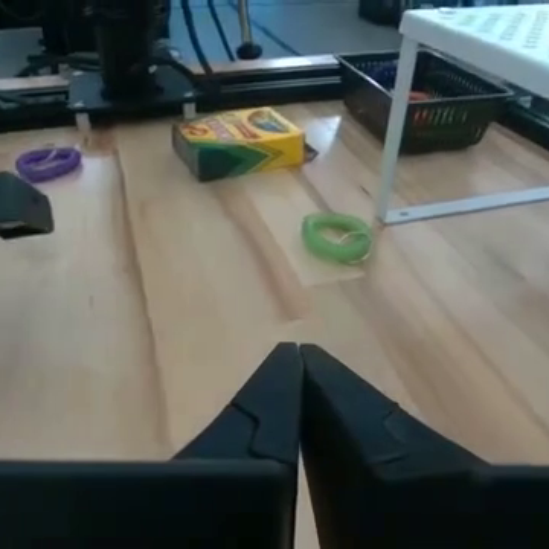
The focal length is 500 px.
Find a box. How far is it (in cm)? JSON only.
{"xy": [234, 144], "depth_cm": 39.9}
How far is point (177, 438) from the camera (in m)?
0.217
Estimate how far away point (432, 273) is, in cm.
31.2
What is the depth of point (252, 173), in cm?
41.6
